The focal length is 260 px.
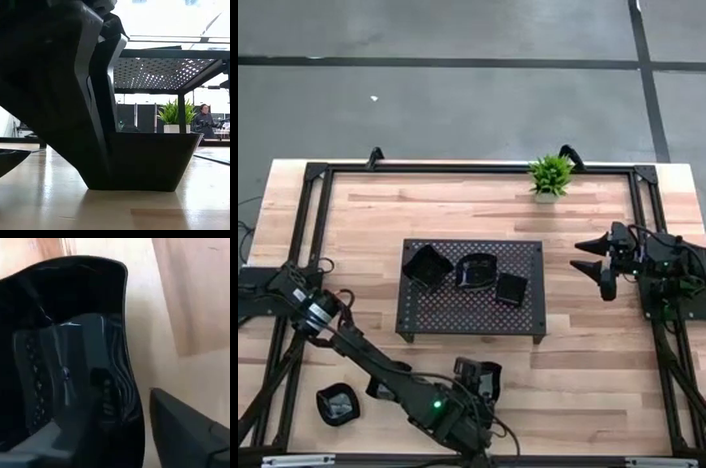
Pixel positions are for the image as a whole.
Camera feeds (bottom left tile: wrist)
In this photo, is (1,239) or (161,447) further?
(1,239)

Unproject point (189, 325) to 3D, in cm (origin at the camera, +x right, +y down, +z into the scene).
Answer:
(3.3, -1.2, 11.8)

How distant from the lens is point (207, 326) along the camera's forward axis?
116 mm

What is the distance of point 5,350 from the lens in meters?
0.12

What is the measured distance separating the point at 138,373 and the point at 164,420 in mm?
39

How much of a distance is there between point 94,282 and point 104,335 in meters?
0.02

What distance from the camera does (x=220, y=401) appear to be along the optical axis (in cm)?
11.5

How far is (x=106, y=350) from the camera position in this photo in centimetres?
11.4

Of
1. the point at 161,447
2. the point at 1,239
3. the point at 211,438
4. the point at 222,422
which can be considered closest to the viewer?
the point at 211,438

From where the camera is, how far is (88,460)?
8.0 cm

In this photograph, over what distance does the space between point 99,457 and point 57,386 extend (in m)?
0.04

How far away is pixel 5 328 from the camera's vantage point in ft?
0.40

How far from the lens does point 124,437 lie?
10.3 cm

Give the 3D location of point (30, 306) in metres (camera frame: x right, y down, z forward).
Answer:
(-0.038, -0.021, 0.114)

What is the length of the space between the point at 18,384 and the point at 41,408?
1.7 centimetres

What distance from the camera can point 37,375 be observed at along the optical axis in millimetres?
126

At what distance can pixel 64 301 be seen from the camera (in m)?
0.11

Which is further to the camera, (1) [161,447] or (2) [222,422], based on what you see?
(2) [222,422]

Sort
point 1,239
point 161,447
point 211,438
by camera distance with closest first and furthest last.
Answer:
1. point 211,438
2. point 161,447
3. point 1,239

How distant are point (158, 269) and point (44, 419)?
91 millimetres

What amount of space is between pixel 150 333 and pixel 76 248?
0.06m

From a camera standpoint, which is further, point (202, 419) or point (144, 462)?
point (144, 462)

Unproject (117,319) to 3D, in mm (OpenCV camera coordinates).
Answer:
(1, -14, 111)
